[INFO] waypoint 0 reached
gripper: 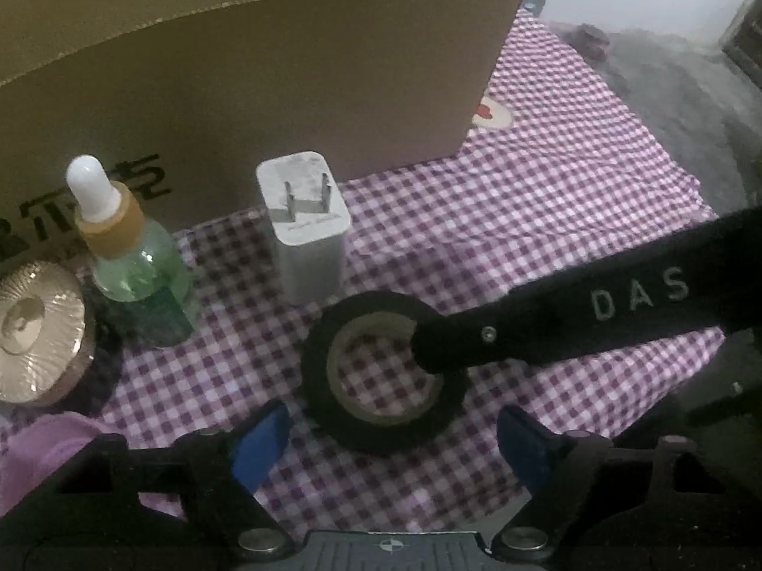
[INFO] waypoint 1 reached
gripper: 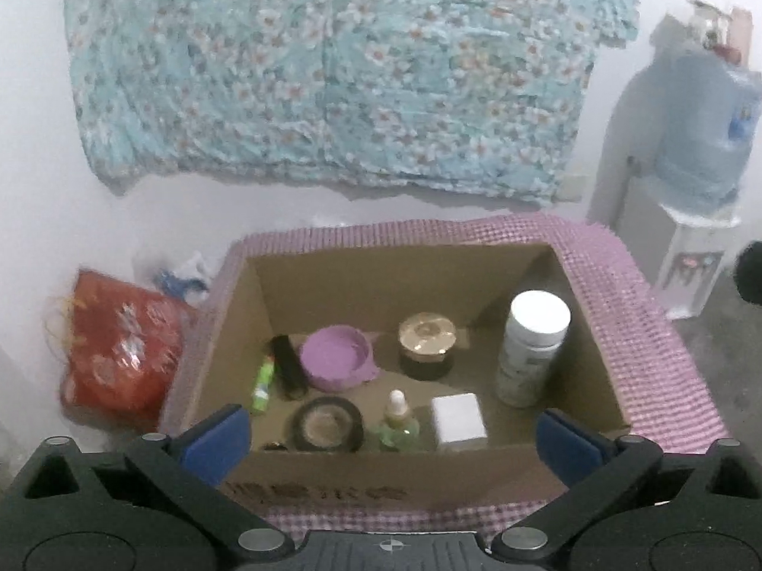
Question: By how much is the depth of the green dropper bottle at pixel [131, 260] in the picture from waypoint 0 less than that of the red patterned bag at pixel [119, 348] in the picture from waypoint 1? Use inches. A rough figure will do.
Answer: 24 inches

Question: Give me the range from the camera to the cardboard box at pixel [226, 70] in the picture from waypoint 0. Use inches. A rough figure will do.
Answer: approximately 5 inches

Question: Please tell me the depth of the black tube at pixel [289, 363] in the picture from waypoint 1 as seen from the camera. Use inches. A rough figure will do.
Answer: approximately 17 inches

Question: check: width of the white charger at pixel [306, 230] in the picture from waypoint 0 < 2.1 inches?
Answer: yes

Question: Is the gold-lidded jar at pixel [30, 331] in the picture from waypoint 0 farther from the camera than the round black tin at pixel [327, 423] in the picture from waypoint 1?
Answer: no

